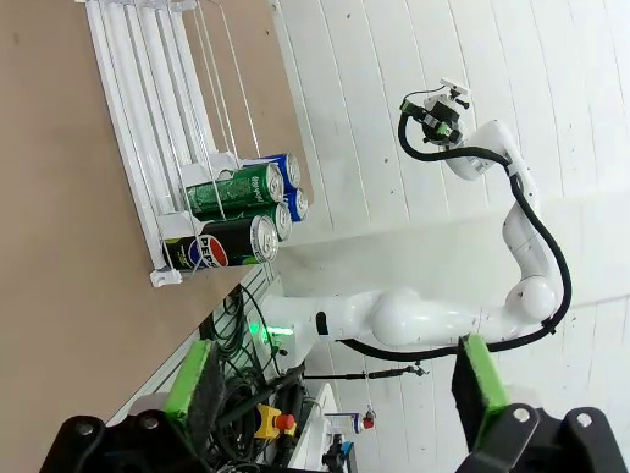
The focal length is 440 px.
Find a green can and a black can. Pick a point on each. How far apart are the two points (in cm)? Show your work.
Green can: at (253, 186), depth ≈ 54.3 cm
Black can: at (244, 241), depth ≈ 48.5 cm
Difference in the image plane ≈ 6.4 cm
Depth difference = 54.3 − 48.5 = 5.8 cm
Distance = √(difference in the image plane² + depth difference²) = √(6.4² + 5.8²) = 8.6 cm
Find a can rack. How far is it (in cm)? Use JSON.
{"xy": [149, 62], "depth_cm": 56.5}
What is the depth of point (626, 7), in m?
1.382
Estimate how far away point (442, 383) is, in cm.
211.5
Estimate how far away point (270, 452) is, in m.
1.008
